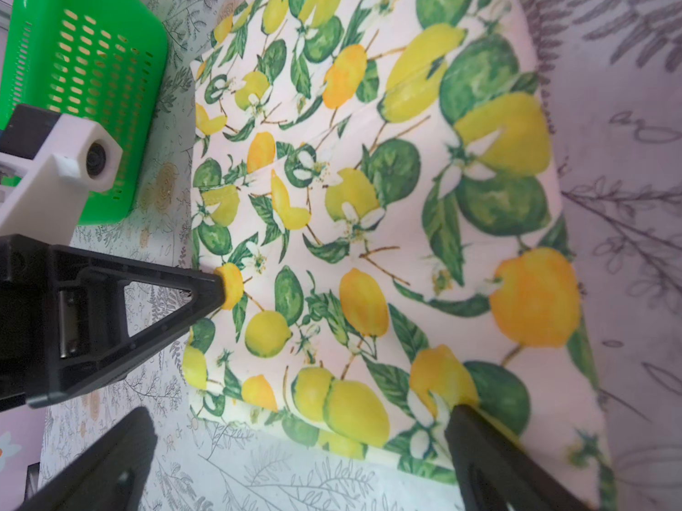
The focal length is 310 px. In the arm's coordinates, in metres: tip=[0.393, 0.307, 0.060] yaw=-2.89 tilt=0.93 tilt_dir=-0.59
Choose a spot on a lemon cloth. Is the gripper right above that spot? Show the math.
Lemon cloth: pixel (378, 224)
Going straight down, the gripper lands at: (367, 401)
Offset right in the image ≈ 0.010 m
Offset up in the image ≈ 0.066 m
Image right, in the arm's axes = (cos(yaw), sin(yaw)) = (cos(-2.89), sin(-2.89)) = (-0.969, -0.249)
Image up, in the arm's axes = (-sin(yaw), cos(yaw)) = (0.249, -0.969)
Move = offset right × image right + offset up × image up = 0.010 × (-0.969, -0.249) + 0.066 × (0.249, -0.969) = (0.007, -0.066) m
Goal = tip + move = (0.393, 0.307) + (0.007, -0.066) = (0.400, 0.241) m
Distance to move = √(0.007² + (-0.066)²) = 0.066 m
Lined up (within 0.02 m)? 0.066 ≥ 0.02, so no
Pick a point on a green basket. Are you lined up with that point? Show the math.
Green basket: pixel (86, 40)
Going straight down, the gripper lands at: (367, 401)
Offset right in the image ≈ -0.199 m
Offset up in the image ≈ 0.229 m
Image right, in the arm's axes = (cos(yaw), sin(yaw)) = (cos(-2.89), sin(-2.89)) = (-0.969, -0.249)
Image up, in the arm's axes = (-sin(yaw), cos(yaw)) = (0.249, -0.969)
Move = offset right × image right + offset up × image up = -0.199 × (-0.969, -0.249) + 0.229 × (0.249, -0.969) = (0.250, -0.172) m
Goal = tip + move = (0.393, 0.307) + (0.250, -0.172) = (0.643, 0.135) m
Distance to move = √(0.250² + (-0.172)²) = 0.303 m
Lined up (within 0.02 m)? 0.303 ≥ 0.02, so no
